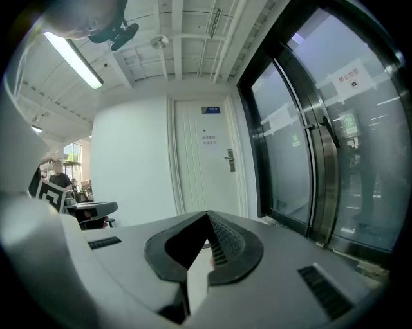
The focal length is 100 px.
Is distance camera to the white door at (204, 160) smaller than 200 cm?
yes
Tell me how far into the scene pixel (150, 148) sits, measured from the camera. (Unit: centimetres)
115.6 cm, roughly.
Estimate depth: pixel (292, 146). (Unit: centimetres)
83.7 cm from the camera.
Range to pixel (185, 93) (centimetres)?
It's about 128.2 cm away.
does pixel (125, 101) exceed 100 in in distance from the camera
no
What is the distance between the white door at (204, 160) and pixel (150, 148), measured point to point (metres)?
It comes to 0.736 m.
